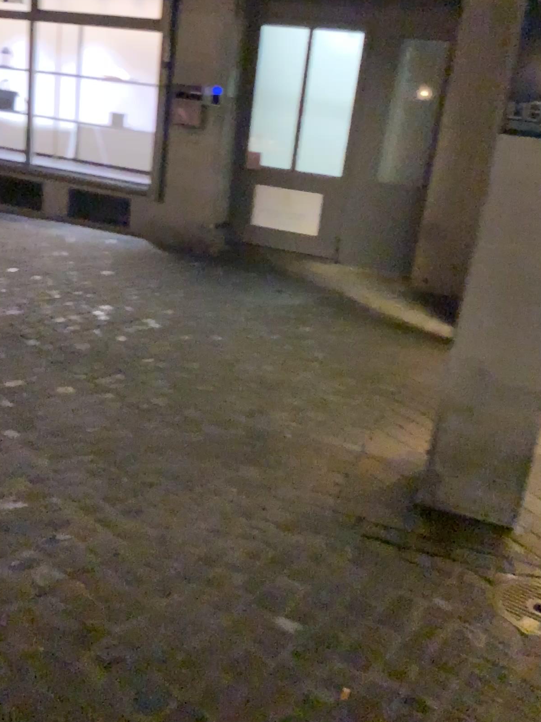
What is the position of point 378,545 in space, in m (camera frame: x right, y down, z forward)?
(0.37, 0.62, 2.48)

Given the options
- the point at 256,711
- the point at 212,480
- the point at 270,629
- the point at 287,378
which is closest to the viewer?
the point at 256,711

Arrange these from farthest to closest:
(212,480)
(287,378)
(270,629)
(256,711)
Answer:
(287,378) → (212,480) → (270,629) → (256,711)

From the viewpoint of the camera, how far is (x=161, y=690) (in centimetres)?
180

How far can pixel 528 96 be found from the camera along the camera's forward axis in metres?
2.31

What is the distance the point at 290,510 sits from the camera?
2645 millimetres

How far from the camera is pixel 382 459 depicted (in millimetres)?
3109

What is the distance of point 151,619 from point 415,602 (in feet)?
2.59

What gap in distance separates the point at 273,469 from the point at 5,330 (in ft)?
7.11

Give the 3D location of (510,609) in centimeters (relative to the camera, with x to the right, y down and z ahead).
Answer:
(73, 75, 224)

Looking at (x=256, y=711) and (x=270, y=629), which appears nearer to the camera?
(x=256, y=711)

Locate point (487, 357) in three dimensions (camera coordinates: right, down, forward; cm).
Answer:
(76, -1, 255)

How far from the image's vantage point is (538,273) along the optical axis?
242cm

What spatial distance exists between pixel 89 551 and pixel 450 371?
1370mm

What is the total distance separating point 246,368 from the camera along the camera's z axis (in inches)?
162

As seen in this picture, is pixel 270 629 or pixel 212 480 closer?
pixel 270 629

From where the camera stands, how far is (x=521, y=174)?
7.74 ft

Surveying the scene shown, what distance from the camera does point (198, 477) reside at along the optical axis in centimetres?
283

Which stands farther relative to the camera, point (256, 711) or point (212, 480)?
point (212, 480)

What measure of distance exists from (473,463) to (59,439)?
5.46 ft

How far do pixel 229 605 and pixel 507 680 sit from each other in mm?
771

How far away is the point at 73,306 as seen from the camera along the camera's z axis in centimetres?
488

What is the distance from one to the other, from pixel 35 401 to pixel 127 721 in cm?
196
